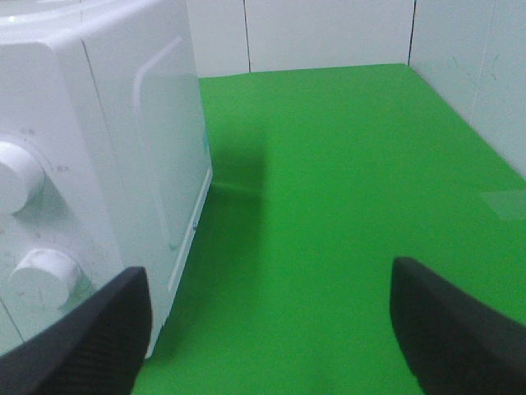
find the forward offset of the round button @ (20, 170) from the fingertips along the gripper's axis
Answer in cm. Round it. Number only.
11

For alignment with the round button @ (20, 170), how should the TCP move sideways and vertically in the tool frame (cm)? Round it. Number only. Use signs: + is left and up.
[12, 0]

